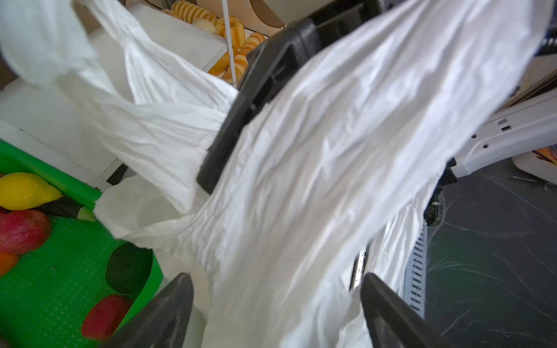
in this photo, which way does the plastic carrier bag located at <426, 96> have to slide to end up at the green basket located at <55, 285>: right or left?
left
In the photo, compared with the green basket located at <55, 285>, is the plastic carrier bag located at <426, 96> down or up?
up
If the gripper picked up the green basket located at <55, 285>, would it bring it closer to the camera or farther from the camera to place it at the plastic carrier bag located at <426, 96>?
closer
